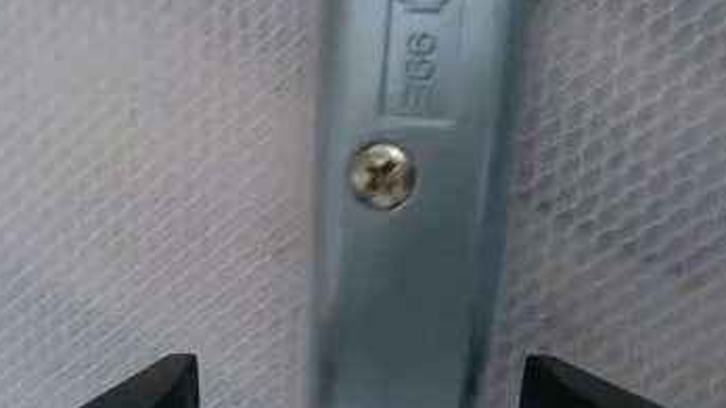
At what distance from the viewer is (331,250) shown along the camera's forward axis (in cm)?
10.1

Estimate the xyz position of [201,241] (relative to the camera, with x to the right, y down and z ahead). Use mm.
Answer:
(-30, 7, 123)

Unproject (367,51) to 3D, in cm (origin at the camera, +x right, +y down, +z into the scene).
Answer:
(0.0, -2.0, 9.3)

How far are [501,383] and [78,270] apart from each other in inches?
3.21

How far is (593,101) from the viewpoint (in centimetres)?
11.0

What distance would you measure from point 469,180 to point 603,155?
0.027 m

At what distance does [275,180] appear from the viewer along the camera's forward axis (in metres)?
0.119

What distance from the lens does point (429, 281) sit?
98 millimetres

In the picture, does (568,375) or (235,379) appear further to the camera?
(235,379)

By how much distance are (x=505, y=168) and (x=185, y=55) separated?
0.195 feet

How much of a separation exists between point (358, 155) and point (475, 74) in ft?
0.062

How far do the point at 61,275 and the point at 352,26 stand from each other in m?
0.076

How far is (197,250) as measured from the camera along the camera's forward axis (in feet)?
0.403

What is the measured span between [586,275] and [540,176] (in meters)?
0.018

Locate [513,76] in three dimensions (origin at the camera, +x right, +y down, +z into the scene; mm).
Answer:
(20, -17, 97)

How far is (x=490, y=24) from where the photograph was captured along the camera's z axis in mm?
93

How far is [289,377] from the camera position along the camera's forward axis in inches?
4.81

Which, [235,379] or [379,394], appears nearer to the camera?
[379,394]

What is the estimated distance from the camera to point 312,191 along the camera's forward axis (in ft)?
0.390

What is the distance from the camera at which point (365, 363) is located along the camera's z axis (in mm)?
101
